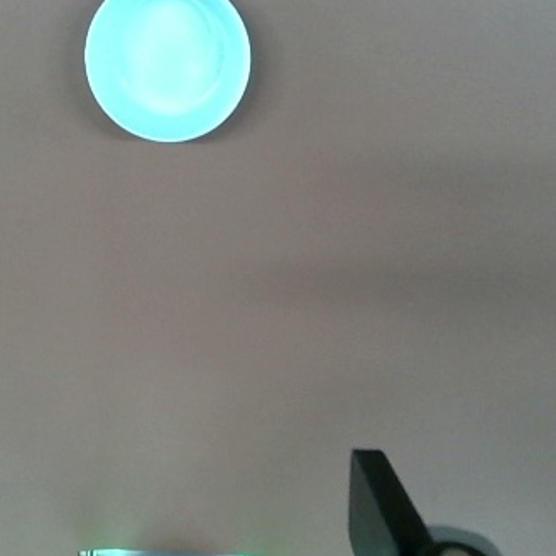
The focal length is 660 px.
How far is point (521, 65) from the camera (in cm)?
51.7
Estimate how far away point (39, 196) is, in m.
0.548
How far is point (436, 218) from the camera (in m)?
0.558
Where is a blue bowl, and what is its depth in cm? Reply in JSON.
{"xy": [166, 38], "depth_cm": 50.4}
